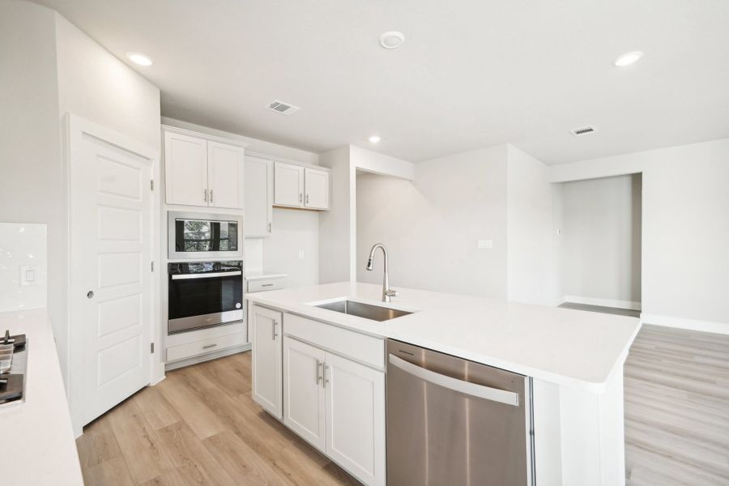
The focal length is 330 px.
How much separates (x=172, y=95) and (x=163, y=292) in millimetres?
1868

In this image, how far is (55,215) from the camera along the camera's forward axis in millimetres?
2049

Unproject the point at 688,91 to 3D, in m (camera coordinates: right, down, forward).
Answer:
(2.99, -1.40, 3.04)

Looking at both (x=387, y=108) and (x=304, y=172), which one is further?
(x=304, y=172)

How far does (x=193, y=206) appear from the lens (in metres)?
3.33

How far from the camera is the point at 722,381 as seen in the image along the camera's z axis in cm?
298

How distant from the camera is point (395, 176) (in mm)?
5434

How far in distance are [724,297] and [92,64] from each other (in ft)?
24.6

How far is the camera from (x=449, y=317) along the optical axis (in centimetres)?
170

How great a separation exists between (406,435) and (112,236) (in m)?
2.46

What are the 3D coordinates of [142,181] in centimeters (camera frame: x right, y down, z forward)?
(-187, -51, 277)

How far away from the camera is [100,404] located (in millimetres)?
2350

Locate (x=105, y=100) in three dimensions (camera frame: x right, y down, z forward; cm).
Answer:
(-187, -104, 239)

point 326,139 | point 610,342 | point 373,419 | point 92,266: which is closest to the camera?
point 610,342

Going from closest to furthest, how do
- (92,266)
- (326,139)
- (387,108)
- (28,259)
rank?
(28,259) < (92,266) < (387,108) < (326,139)

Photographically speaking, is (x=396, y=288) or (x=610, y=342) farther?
(x=396, y=288)

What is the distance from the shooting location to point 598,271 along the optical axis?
637 cm

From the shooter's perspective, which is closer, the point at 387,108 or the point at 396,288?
the point at 396,288

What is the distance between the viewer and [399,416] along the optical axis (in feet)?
4.77

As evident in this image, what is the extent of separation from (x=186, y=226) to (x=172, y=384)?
1461 millimetres

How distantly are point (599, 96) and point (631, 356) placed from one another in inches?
110

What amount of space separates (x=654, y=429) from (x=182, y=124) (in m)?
5.05

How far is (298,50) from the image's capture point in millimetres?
2381
